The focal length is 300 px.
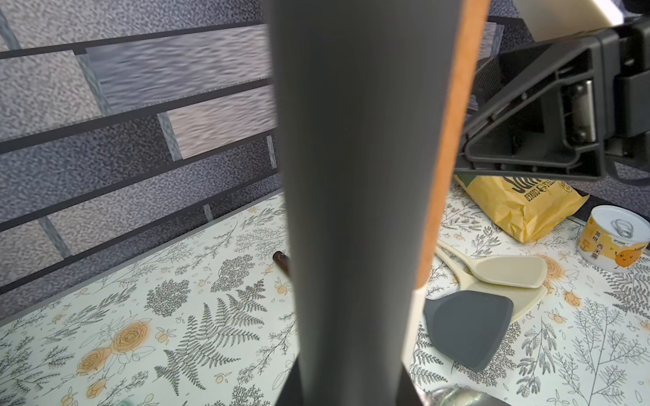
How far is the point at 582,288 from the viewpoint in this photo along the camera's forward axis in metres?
0.419

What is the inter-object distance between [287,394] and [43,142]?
50.3 cm

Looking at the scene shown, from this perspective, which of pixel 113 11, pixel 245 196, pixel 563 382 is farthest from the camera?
pixel 245 196

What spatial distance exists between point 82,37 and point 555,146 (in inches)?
20.40

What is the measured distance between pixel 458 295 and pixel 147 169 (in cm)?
50.4

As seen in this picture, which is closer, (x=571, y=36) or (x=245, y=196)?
(x=571, y=36)

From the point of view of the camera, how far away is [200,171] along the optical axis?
0.564 m

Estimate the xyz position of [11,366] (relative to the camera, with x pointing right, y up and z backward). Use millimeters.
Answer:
(-373, -180, -399)

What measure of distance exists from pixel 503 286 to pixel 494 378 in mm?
115

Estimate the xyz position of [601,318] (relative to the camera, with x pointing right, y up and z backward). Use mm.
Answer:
(362, -141, -384)

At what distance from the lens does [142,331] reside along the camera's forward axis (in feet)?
1.376

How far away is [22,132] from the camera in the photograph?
0.398 m

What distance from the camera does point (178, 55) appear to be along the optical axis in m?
0.461

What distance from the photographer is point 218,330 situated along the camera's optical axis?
1.354 feet

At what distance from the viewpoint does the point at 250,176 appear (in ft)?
2.072

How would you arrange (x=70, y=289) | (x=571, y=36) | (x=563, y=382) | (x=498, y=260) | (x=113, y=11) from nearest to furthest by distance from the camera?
(x=571, y=36), (x=563, y=382), (x=113, y=11), (x=498, y=260), (x=70, y=289)

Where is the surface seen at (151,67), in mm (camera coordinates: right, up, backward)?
(-252, 187, -447)

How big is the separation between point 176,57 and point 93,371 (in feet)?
1.312

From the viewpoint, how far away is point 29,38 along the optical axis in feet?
1.194

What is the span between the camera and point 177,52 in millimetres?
458

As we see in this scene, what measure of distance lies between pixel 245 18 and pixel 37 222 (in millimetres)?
414

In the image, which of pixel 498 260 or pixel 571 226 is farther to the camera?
pixel 571 226
